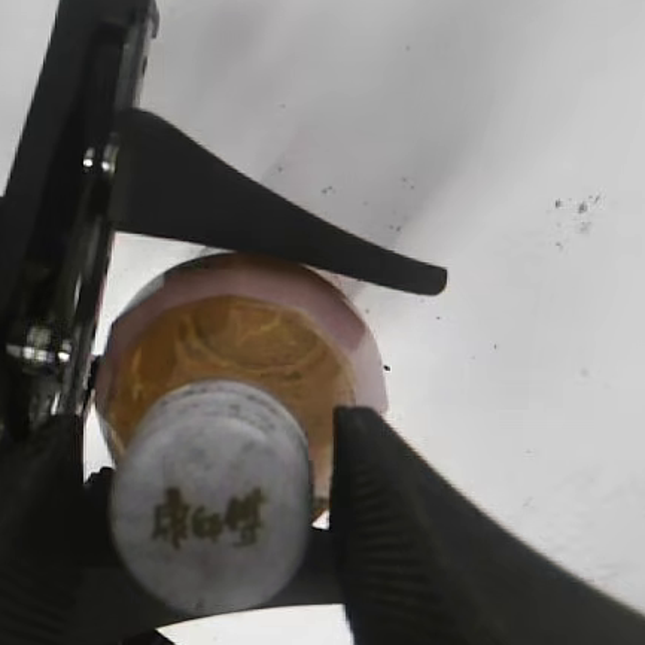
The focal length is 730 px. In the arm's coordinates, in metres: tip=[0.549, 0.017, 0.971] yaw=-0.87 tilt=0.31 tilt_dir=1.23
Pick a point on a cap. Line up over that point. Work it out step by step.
Cap: pixel (210, 514)
Going straight down, the gripper lands at: (209, 467)
Offset right in the picture ≈ 0.003 m
Offset up in the picture ≈ 0.002 m
Picture right, in the arm's axes = (cos(yaw), sin(yaw)) = (cos(-0.87), sin(-0.87)) = (0.645, -0.764)
Picture up, in the arm's axes = (-sin(yaw), cos(yaw)) = (0.764, 0.645)
Move = offset right × picture right + offset up × picture up = 0.003 × (0.645, -0.764) + 0.002 × (0.764, 0.645) = (0.003, -0.001) m
New position = tip + move = (0.549, 0.017) + (0.003, -0.001) = (0.552, 0.016) m
Distance to move = √(0.003² + (-0.001)²) = 0.003 m
Already lined up (within 0.02 m)? 0.003 < 0.02, so yes
